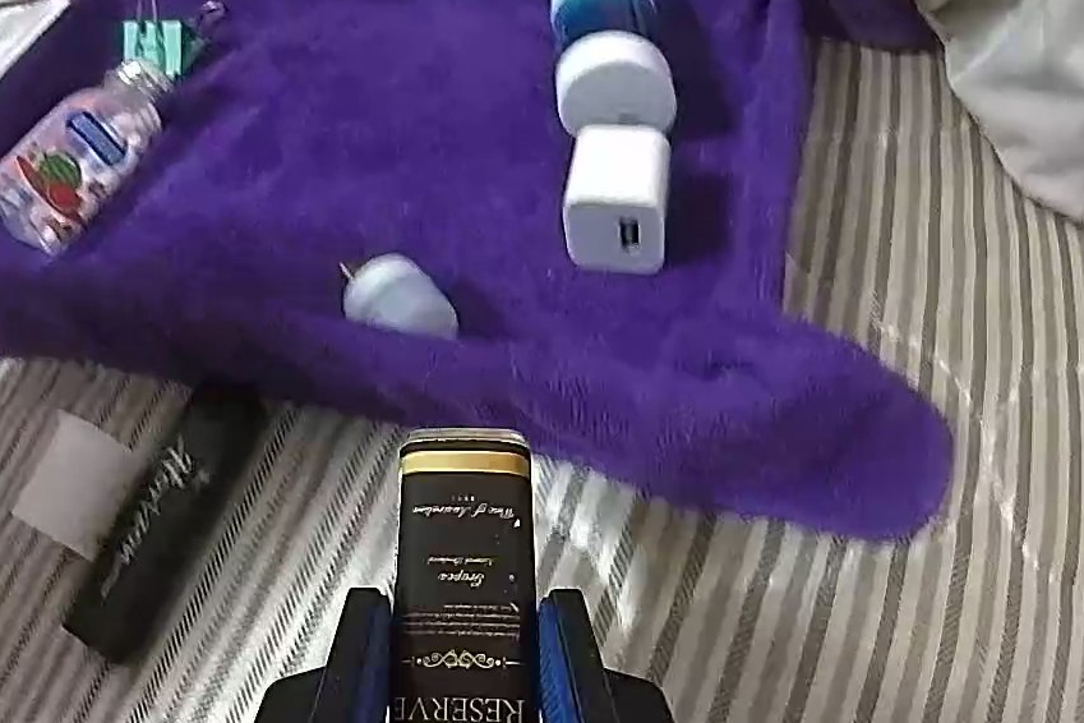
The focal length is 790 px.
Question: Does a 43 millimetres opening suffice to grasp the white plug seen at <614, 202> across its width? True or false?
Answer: true

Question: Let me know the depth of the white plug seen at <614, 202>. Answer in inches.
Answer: around 7.5 inches

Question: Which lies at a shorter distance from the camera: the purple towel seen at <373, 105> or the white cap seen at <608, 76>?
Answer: the white cap

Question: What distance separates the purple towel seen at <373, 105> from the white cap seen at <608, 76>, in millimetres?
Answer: around 96 millimetres

